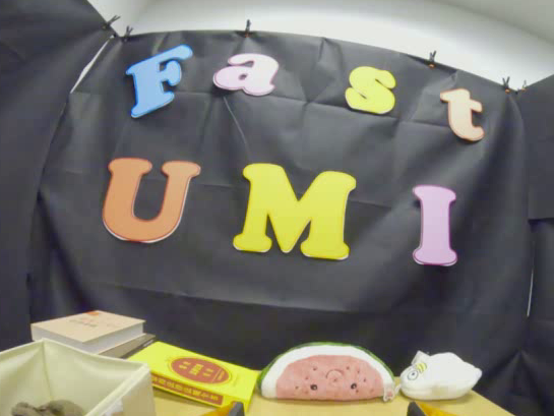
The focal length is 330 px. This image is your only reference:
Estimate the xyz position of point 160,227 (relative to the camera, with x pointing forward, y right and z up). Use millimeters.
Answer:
(1011, -378, -57)

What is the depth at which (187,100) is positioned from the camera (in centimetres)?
115.1

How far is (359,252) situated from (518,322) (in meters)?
0.712

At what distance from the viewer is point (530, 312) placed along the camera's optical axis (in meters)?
0.887

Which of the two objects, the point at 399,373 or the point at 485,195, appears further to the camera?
the point at 485,195

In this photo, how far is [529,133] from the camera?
1.080 m

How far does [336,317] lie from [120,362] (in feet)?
2.389

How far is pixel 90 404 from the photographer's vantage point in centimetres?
32.0

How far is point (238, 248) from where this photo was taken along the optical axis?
39.04 inches

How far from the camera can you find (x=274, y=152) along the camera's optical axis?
1081 mm

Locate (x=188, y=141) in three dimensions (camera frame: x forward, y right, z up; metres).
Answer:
(1.098, -0.312, 0.271)

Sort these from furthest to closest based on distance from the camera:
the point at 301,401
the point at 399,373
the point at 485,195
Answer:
the point at 485,195 > the point at 399,373 > the point at 301,401

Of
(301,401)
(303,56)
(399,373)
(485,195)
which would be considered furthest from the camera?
(303,56)

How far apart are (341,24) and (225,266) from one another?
1.324 metres

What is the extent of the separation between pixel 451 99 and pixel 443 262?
792 mm

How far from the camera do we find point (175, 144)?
1097 mm

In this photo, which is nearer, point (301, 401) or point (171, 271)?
point (301, 401)

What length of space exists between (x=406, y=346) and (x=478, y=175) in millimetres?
753

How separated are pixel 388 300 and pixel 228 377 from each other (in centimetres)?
57.9

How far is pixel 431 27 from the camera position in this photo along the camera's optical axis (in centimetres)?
130.7

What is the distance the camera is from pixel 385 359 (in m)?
0.888

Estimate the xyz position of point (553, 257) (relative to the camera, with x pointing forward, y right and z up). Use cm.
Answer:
(84.8, 97.2, -15.7)
